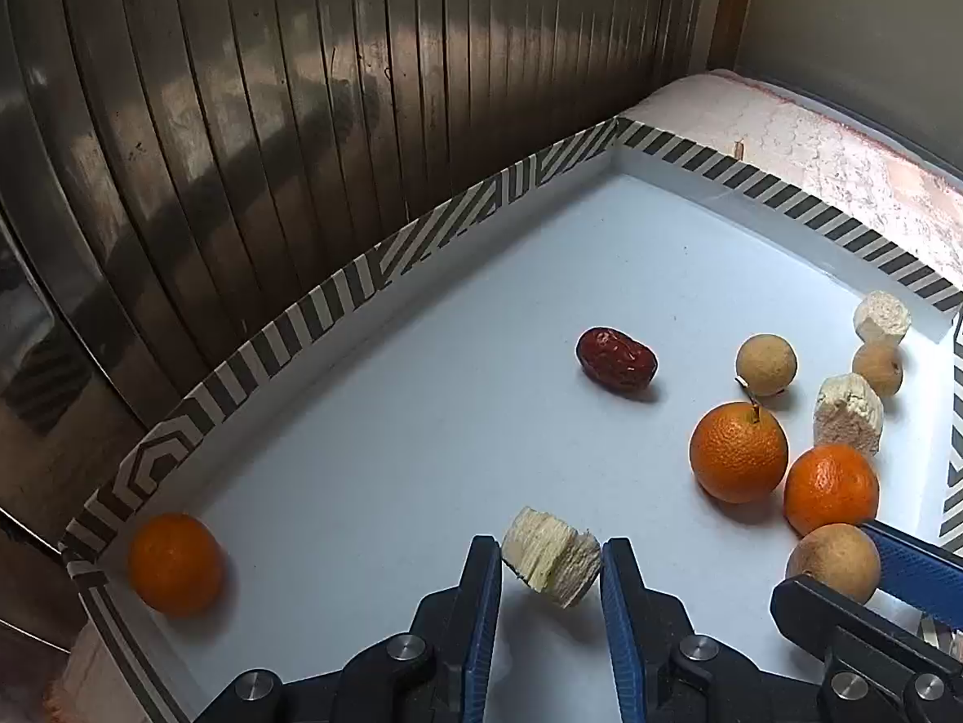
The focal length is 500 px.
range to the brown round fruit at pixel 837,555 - 11.1cm
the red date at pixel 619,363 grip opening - 1.9cm
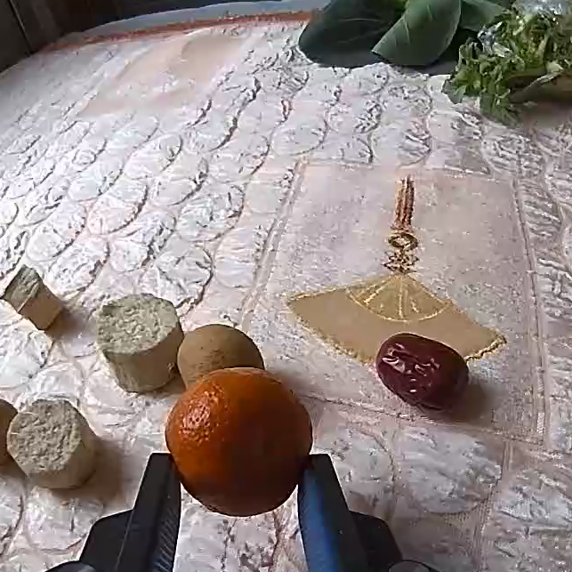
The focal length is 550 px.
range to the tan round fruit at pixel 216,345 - 16.1cm
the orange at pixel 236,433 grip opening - 3.2cm
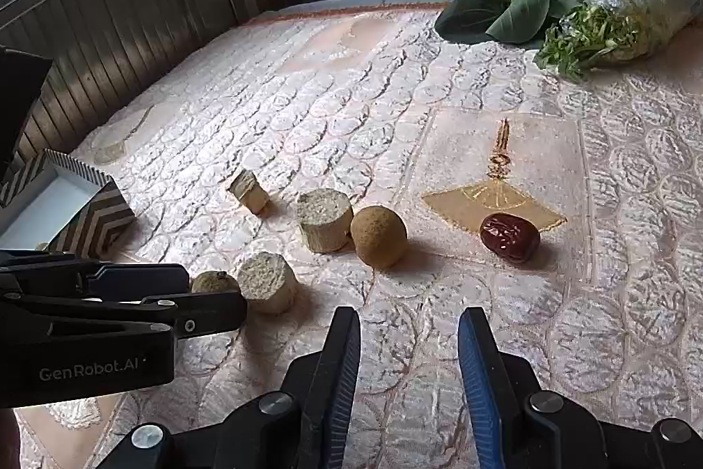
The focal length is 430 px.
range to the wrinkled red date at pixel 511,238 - 18.1cm
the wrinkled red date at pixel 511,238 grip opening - 2.8cm
